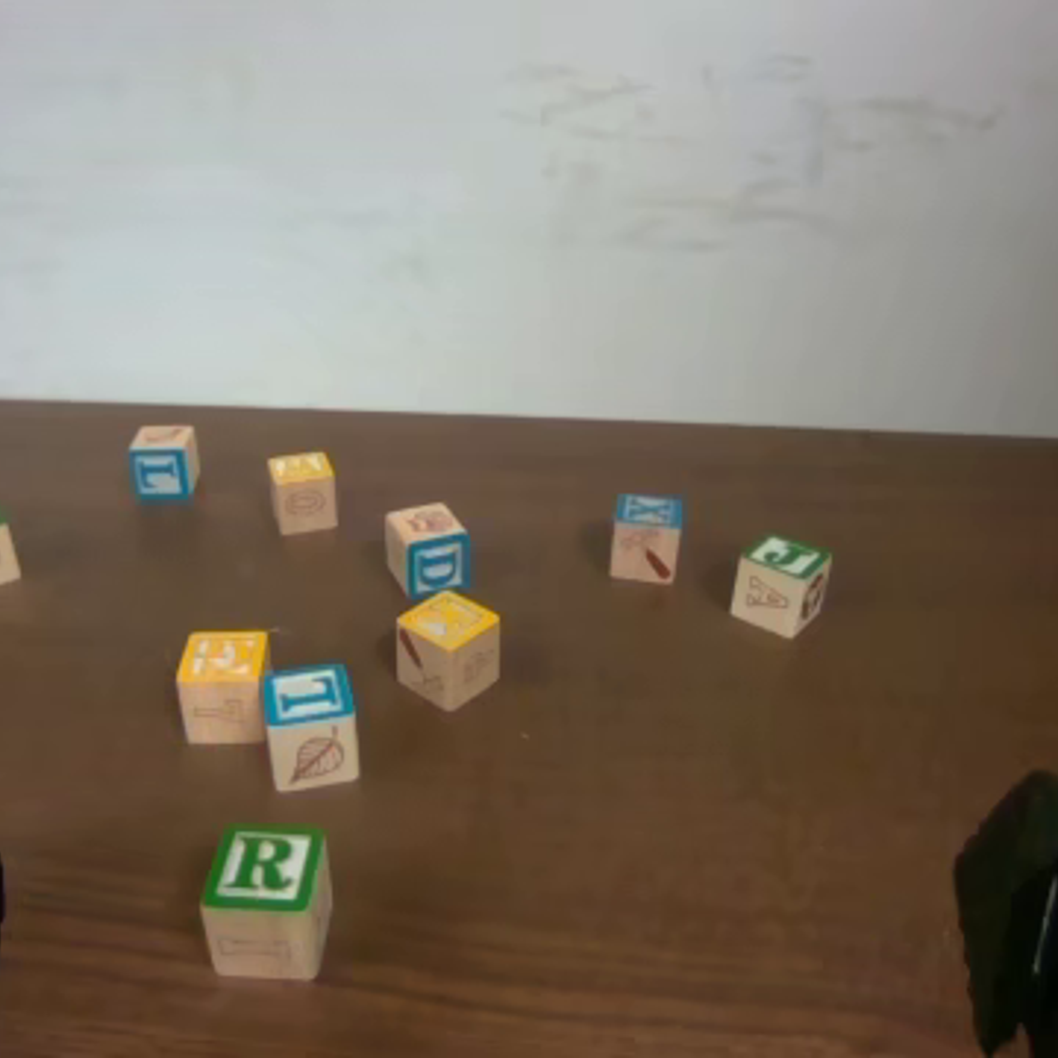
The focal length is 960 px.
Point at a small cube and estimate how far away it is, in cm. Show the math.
Location: (783, 577)
Endpoints: (767, 631), (793, 541)
Apparent size = √((793 - 767)² + (631 - 541)²) = 94 px
Physical size ≈ 4.1 cm
Distance from the camera = focal length × physical size / apparent size = 960 × 4.1 / 94 = 41.9 cm
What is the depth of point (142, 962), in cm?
27.7
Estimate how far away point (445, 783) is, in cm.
33.8
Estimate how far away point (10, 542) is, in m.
0.453
